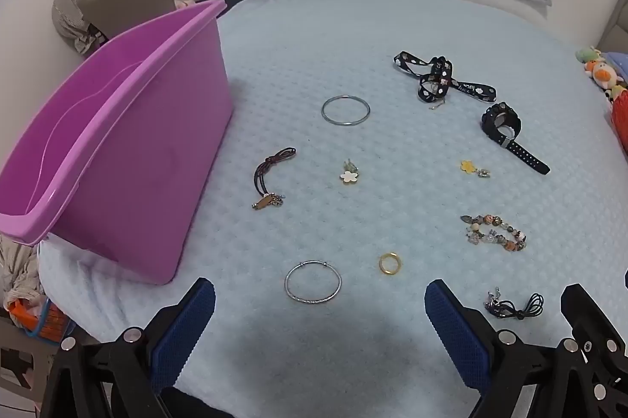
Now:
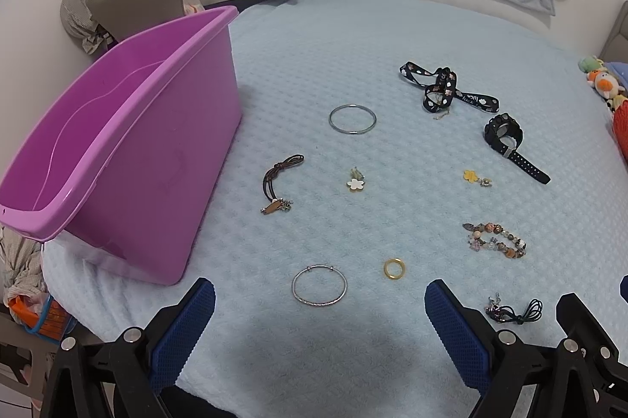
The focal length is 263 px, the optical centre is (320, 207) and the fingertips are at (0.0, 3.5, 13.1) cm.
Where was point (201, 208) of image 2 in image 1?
[192, 205]
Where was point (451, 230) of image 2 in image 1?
[448, 222]
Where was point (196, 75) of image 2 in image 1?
[183, 70]
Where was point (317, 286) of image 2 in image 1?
[310, 283]
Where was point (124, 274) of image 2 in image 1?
[117, 274]
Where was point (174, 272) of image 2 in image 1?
[166, 271]
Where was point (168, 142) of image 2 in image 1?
[155, 138]
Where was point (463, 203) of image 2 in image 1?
[460, 195]
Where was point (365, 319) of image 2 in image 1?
[360, 316]
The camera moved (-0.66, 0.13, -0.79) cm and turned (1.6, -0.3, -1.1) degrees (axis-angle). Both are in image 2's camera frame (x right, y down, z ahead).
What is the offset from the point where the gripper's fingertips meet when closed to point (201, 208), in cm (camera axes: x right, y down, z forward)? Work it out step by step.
In image 1: (192, 205)
Lens distortion: small
Corrected for the turn = (192, 205) rotated by (-1.6, 0.3, 1.1) degrees = (194, 210)
Parallax in x = 194 − 201 = -7 px, too small to triangulate
Depth by eye ≈ 28.6 cm
Right of the camera ≈ -14.0 cm
Down from the camera ≈ 0.1 cm
From the fingertips = (right, down, depth) − fingertips = (-14.0, 0.1, 28.6) − (0.0, 3.5, 13.1) = (-14.0, -3.4, 15.5) cm
Between the fingers? no
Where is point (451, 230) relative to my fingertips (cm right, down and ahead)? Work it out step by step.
In image 1: (448, 222)
Lens distortion: too large to triangulate
Depth by eye ≈ 27.2 cm
Right of the camera ≈ 14.9 cm
Down from the camera ≈ 2.6 cm
From the fingertips = (right, down, depth) − fingertips = (14.9, 2.6, 27.2) − (0.0, 3.5, 13.1) = (14.9, -0.9, 14.1) cm
Between the fingers? no
